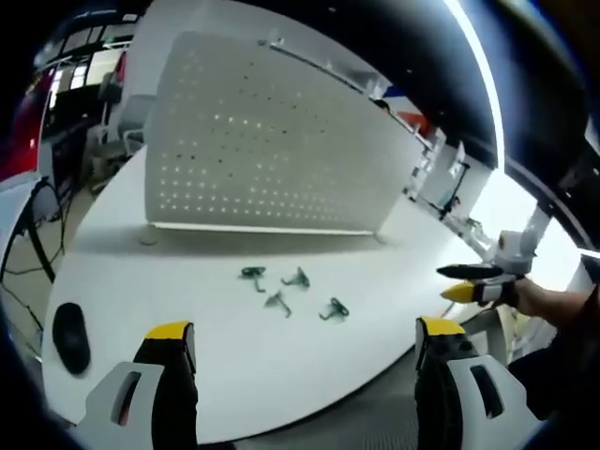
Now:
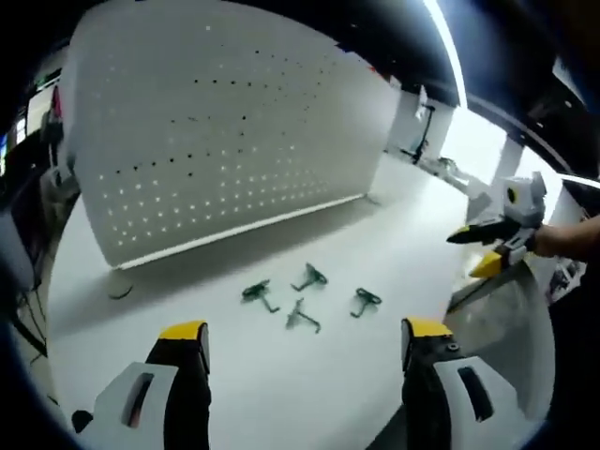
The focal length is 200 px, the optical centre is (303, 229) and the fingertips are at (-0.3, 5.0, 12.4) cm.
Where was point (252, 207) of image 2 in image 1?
[271, 215]
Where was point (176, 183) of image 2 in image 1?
[218, 177]
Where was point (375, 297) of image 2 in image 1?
[345, 309]
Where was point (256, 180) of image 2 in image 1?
[279, 194]
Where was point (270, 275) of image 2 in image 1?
[267, 266]
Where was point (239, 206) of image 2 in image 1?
[261, 211]
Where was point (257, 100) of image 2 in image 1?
[298, 122]
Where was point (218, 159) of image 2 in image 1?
[254, 169]
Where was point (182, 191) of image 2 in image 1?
[221, 185]
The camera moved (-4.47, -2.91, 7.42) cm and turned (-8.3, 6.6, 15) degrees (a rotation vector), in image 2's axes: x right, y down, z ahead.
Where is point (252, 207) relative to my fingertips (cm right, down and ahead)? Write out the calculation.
Match in image 1: (271, 215)
Lens distortion: small
With the camera's turn undone = (271, 215) rotated by (8.3, -6.6, -15) degrees = (240, 197)
Parallax in x = 240 - 252 = -12 px
Pixels from centre = 240 - 303 = -63 px
Depth = (focal length * move right - pixels from centre * move ahead) / parallax = (200 * (-4.47) - (-63) * 7.42) / (-12) = (-894 - (-467.46)) / (-12) = -426.54 / (-12) = 35.5 cm
Right of the camera: about -9.3 cm
Down from the camera: about -4.0 cm
From the fingertips = (right, down, depth) - fingertips = (-9.3, -4.0, 35.5) - (-0.3, 5.0, 12.4) = (-9.0, -9.0, 23.1) cm
Between the fingers? no
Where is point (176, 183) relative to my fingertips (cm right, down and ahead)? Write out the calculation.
Match in image 1: (218, 177)
Lens distortion: too large to triangulate
Estimated depth: about 22.6 cm
Right of the camera: about -17.2 cm
Down from the camera: about -6.3 cm
From the fingertips = (right, down, depth) - fingertips = (-17.2, -6.3, 22.6) - (-0.3, 5.0, 12.4) = (-16.9, -11.3, 10.2) cm
Between the fingers? no
